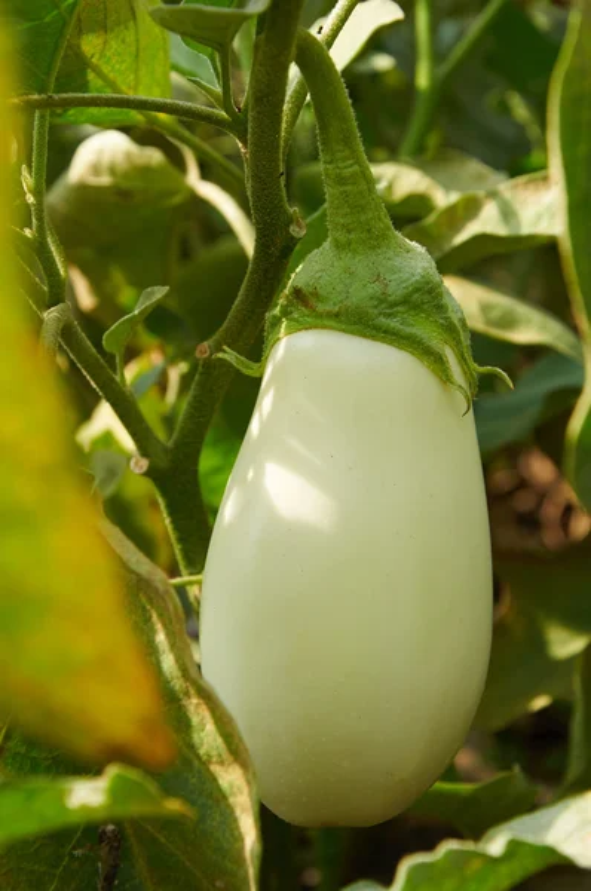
**How much more distant than the green sepal at <367, 256> is the large green leaf at <490, 223>? (Unit: centimeters)**
12.6

**Answer this for the image: the point at <128, 187> closer to the camera than the point at <349, 423>? (Y/N)**
N.

**Where along the depth axis is the white eggplant, counting from the camera? (Unit: centimeters)**
45.9

**Would you say the point at <452, 536> sits under 90 centimeters away from the camera? (Y/N)**
Y.

**What distance separates the point at <317, 444> from the camera? (Unit: centimeters)**
46.6

**Calculate the distance from the large green leaf at <490, 223> to the white eggplant at <352, 579>. (Unit: centimeters)**
19.4

